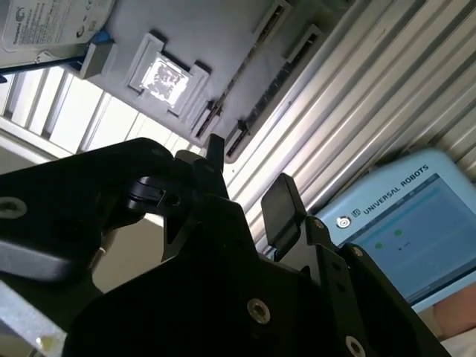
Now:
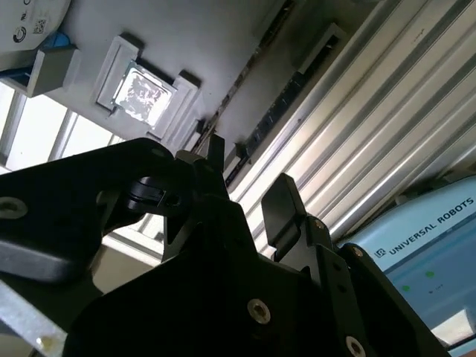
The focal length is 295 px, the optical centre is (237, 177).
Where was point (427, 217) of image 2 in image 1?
[392, 181]
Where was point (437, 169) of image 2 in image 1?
[402, 144]
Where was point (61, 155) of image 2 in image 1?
[95, 130]
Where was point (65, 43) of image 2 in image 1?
[105, 39]
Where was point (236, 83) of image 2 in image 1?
[239, 70]
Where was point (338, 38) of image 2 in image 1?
[317, 35]
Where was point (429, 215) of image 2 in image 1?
[394, 180]
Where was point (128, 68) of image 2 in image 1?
[154, 58]
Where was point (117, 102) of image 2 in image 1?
[144, 85]
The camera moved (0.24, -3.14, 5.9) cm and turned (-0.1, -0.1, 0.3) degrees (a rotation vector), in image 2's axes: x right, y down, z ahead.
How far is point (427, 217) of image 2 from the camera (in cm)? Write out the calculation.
Match in image 1: (392, 181)
Lens distortion: small
Corrected for the turn = (392, 181) rotated by (0.1, 0.1, -0.3) degrees = (393, 180)
Shift in y = 180 − 217 = -37 px
Pixels from centre = 180 − 177 = 3 px
Depth = (focal length × move down − pixels from centre × move ahead) / shift = (295 × (-3.14) − 3 × 5.9) / (-37) = (-926.3 − 17.7) / (-37) = -944 / (-37) = 25.5 cm
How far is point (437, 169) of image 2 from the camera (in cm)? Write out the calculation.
Match in image 1: (402, 144)
Lens distortion: small
Corrected for the turn = (402, 144) rotated by (0.1, 0.1, -0.3) degrees = (403, 143)
Shift in x = 403 − 437 = -34 px
Pixels from centre = 403 − 237 = 166 px
Depth = (focal length × move right − pixels from centre × move ahead) / shift = (295 × 0.24 − 166 × 5.9) / (-34) = (70.8 − 979.4) / (-34) = -908.6 / (-34) = 26.7 cm
